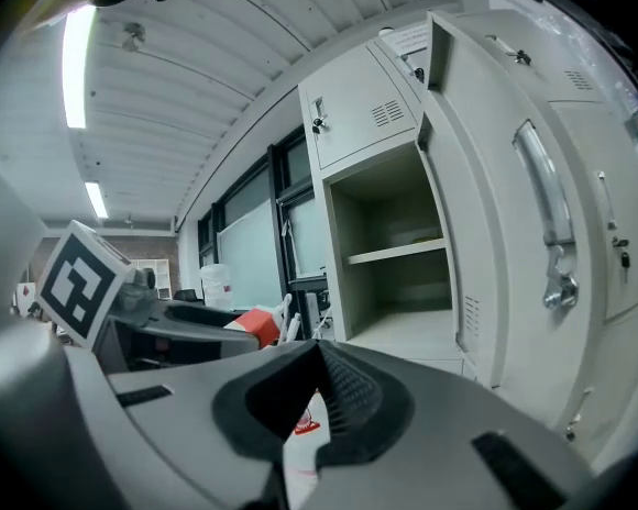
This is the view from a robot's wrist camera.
Input: How far from the camera would you say the open locker at (394, 253) is? (Unit: centimetres)
Output: Approximately 36.9cm.
Input: Find the distance between point (457, 252) and the camera. (Unit: centimetres)
Output: Approximately 25.0cm.
Input: Please tell me the depth of point (383, 325) as seen from the camera. (Unit: centimetres)
Output: Approximately 44.4cm.
Input: How much extra distance from the camera does point (199, 154) have compared with point (288, 224)? (Unit: centimetres)
Output: Approximately 31.8cm.
Input: Who's closer to the camera, point (397, 251) or point (281, 228)?
Output: Point (397, 251).
Input: At what distance from the camera does point (413, 323) appear? (Unit: centimetres)
Output: Approximately 41.2cm.
